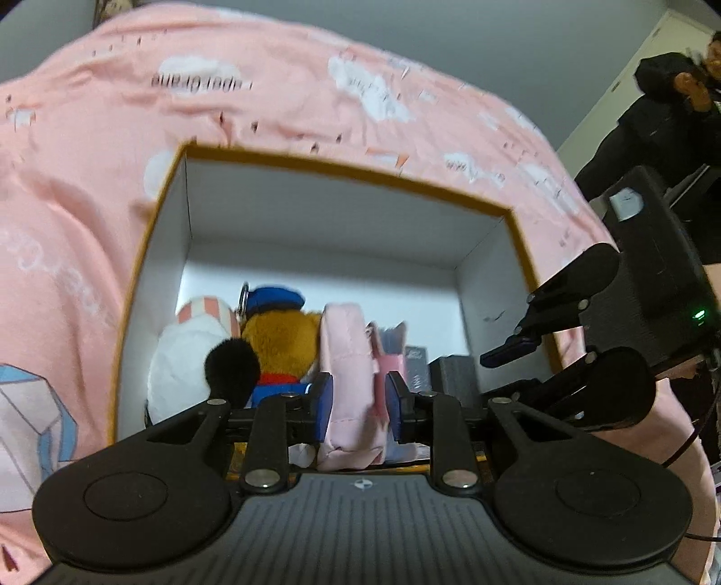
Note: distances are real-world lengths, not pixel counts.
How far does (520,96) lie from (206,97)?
1.56 metres

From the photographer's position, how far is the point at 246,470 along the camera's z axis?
0.06 m

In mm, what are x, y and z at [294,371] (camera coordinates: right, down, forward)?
(-44, 47, 209)

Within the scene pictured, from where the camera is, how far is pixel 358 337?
20.9 cm

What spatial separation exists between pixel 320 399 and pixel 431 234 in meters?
0.24

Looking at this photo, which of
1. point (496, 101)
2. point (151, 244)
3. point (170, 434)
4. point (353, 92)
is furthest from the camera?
point (496, 101)

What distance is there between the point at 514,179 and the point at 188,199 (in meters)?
0.63

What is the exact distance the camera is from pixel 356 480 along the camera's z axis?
0.06 meters

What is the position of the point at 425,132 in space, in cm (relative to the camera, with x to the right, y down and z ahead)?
(12.0, -31.7, 57.5)

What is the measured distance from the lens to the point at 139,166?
0.691 ft

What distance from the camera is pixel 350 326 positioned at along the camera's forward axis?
0.699 ft

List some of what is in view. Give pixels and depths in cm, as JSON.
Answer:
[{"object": "pink printed cloth", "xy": [270, 89], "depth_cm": 42.1}, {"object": "brown plush bear", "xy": [279, 337], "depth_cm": 21.3}, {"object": "white plush", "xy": [180, 360], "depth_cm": 16.1}, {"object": "pink pouch", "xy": [347, 360], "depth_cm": 19.9}]

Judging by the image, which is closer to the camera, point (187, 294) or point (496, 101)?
point (187, 294)

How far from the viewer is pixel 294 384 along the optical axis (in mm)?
204

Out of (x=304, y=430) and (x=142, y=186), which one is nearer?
(x=304, y=430)

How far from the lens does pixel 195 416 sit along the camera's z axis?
0.266ft

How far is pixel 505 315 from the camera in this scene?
10.80 inches

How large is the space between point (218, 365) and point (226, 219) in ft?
0.49
